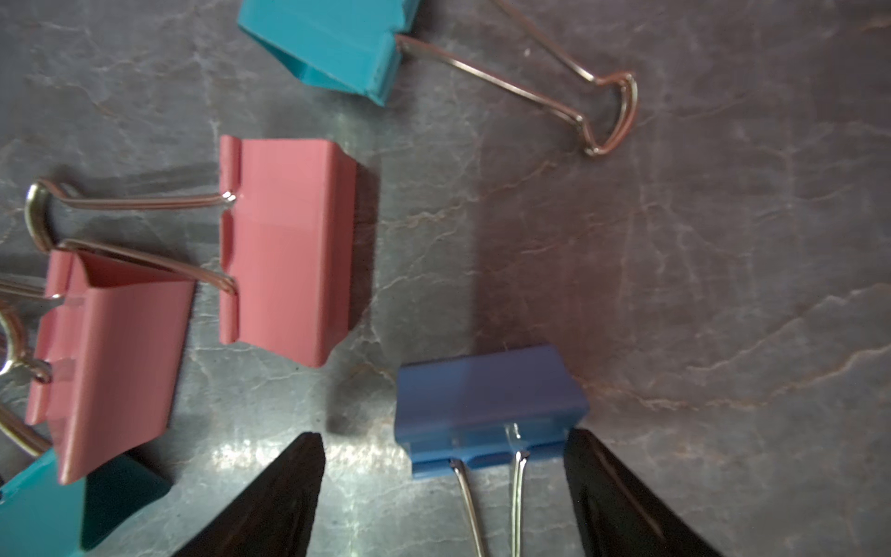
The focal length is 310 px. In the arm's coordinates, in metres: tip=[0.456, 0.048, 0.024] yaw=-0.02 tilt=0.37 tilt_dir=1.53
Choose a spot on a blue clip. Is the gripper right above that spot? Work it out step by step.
Blue clip: pixel (486, 404)
Spot straight below the gripper: (441, 453)
Offset right in the image ~ 0.012 m
Offset up in the image ~ 0.019 m
Image right, in the arm's axes = (cos(yaw), sin(yaw)) = (cos(-0.02), sin(-0.02)) = (1.000, -0.020)
Image up, in the arm's axes = (-sin(yaw), cos(yaw)) = (0.020, 1.000)
Move = offset right * image right + offset up * image up = 0.012 * (1.000, -0.020) + 0.019 * (0.020, 1.000) = (0.012, 0.019) m
New position = tip + move = (0.456, 0.048) + (0.012, 0.019) = (0.468, 0.067) m
Length of the move = sqrt(0.012**2 + 0.019**2) = 0.022 m
Lined up (within 0.02 m)? 0.022 >= 0.02, so no
